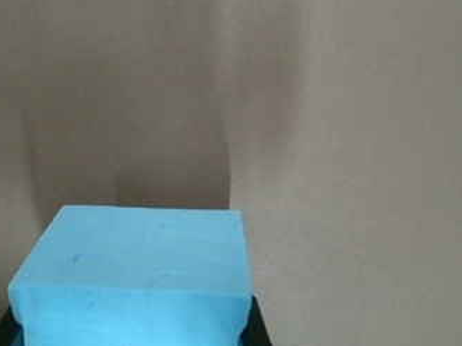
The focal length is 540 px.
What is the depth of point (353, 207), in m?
0.200
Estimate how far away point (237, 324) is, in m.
0.132
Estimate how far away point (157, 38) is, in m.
0.187
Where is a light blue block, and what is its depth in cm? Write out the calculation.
Pixel: (131, 297)
Endpoints: (25, 336), (239, 336)
Apparent size = 239 - 25 = 214 px
Actual size: about 5.4 cm
Depth = focal length * actual size / apparent size = 540 * 5.4 / 214 = 13.6 cm
